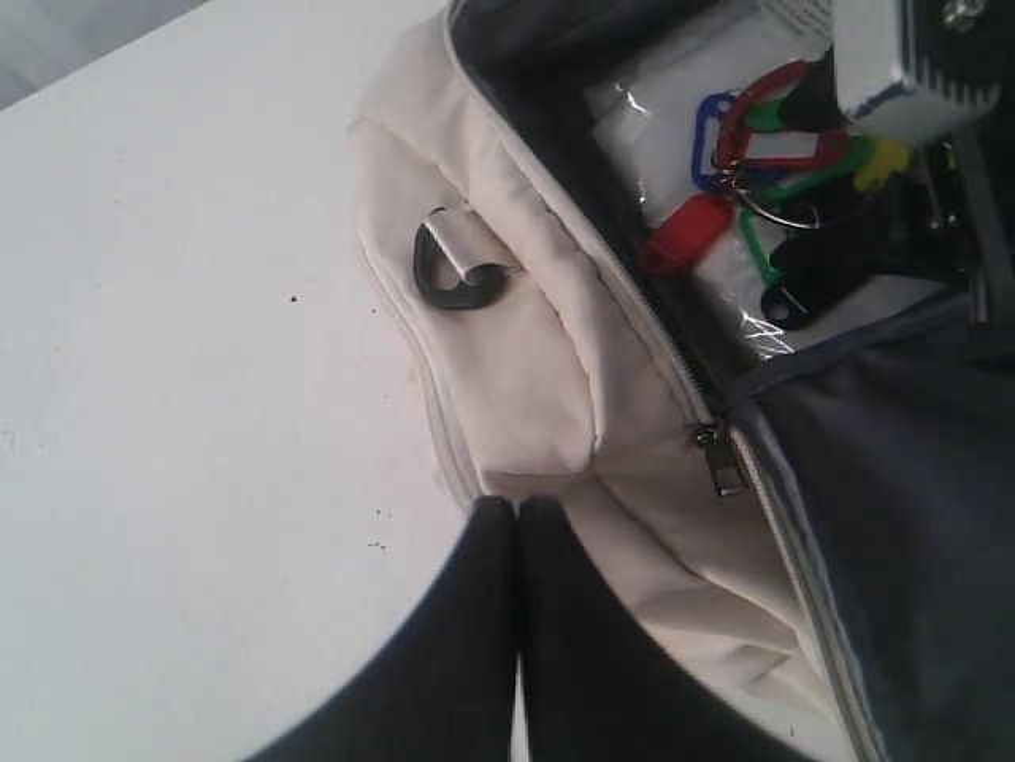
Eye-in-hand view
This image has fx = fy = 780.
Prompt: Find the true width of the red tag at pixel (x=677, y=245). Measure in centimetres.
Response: 2.1 centimetres.

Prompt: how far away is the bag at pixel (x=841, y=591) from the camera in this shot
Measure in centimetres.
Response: 24.4 centimetres.

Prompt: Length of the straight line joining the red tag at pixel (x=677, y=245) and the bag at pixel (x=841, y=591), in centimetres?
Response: 15.3 centimetres.

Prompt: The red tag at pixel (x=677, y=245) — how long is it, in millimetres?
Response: 43 millimetres.

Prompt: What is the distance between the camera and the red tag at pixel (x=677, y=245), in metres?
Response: 0.336 metres.

